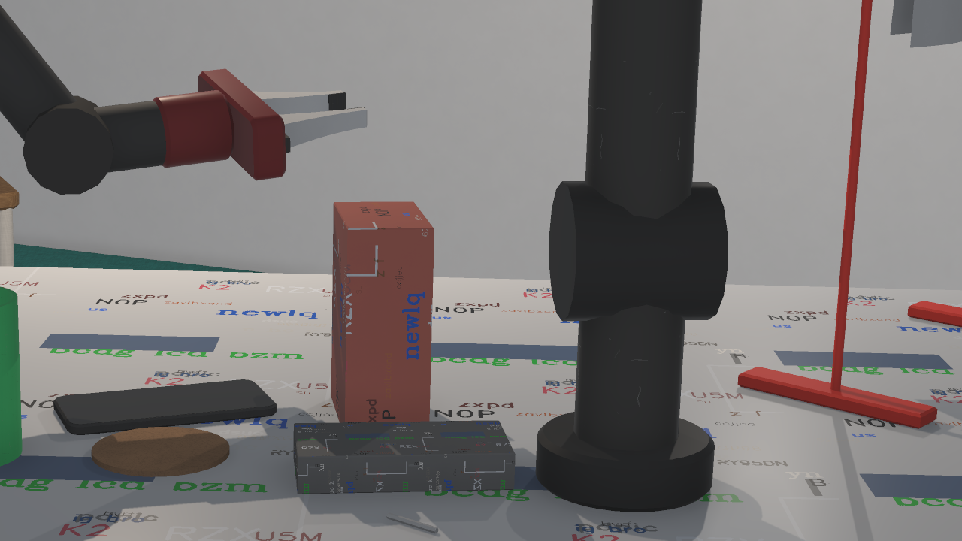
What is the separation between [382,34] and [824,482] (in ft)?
10.252

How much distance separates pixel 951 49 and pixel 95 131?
2.818m

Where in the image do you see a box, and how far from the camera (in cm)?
(402, 457), 114.2 cm

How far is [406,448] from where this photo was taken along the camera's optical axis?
1.154 meters

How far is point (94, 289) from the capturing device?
1.659 meters

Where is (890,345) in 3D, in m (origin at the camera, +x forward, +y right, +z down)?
(1.552, 0.369, 0.067)

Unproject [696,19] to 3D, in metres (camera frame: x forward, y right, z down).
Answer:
(1.095, 0.137, -0.160)

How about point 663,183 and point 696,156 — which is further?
point 696,156

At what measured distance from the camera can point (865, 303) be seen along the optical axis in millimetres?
1704

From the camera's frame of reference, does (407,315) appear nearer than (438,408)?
Yes

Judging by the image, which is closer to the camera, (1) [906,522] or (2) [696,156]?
(1) [906,522]

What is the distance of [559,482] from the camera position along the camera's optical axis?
114.0cm

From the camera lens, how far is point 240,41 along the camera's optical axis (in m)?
4.324

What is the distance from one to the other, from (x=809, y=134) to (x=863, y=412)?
2634mm

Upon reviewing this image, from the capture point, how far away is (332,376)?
4.375 ft

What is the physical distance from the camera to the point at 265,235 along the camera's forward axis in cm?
441.3

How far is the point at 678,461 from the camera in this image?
112.5cm

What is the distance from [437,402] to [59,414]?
0.286m
